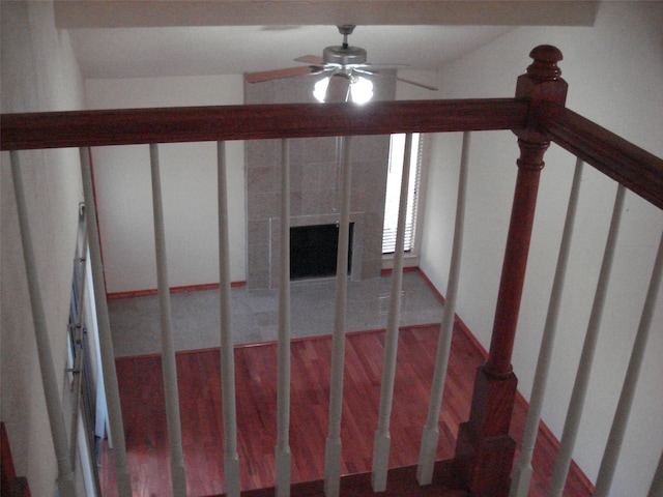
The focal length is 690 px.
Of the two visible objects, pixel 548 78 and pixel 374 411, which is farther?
pixel 374 411

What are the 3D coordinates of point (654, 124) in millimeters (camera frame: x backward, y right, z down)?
(-3723, 1734, -665)

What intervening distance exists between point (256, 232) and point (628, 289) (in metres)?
3.52

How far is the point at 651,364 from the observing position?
380 centimetres

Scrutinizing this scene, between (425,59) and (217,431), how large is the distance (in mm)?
3569

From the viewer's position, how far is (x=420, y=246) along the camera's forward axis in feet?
23.4

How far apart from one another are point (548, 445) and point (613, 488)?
2.23 feet

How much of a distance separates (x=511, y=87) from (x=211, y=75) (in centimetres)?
249

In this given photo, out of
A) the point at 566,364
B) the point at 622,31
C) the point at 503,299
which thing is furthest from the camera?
the point at 566,364

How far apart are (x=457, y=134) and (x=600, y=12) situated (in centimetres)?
190

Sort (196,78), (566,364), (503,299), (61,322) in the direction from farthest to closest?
(196,78)
(566,364)
(61,322)
(503,299)

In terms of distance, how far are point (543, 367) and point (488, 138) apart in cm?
432

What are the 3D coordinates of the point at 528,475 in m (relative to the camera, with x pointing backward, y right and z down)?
(-1.62, 0.46, 0.53)

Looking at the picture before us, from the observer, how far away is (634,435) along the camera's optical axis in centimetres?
402

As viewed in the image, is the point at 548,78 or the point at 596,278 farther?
the point at 596,278

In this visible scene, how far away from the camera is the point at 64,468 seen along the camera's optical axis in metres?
1.36

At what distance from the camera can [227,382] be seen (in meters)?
1.42

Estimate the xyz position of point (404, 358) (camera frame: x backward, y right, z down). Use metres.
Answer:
(-5.78, 0.61, 0.92)

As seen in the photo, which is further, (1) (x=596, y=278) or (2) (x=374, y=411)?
(2) (x=374, y=411)

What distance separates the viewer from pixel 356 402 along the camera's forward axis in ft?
17.2

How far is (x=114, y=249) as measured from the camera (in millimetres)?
6312

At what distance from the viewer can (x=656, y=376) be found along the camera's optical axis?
12.4 ft

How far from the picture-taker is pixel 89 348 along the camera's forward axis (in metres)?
4.23
